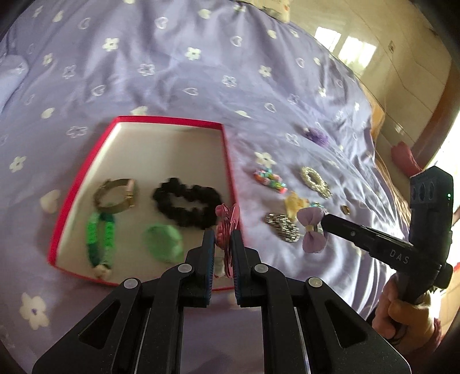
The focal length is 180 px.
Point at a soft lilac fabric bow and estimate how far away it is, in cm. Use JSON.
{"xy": [310, 216], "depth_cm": 16.0}
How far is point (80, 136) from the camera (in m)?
0.23
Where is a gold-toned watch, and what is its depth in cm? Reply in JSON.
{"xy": [128, 203], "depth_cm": 19.1}
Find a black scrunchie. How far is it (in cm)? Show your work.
Position in the image: (205, 218)
Opposite edges: (179, 226), (190, 187)
Size in pixels = sqrt((190 - 179)**2 + (226 - 187)**2) = 41 px
Actual size ~ 5.0 cm
Distance = focal length * actual size / size in pixels = 180 * 5.0 / 41 = 22.0 cm
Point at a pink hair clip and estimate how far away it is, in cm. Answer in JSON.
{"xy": [229, 216], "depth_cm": 13.9}
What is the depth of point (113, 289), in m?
0.13
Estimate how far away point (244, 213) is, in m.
0.24
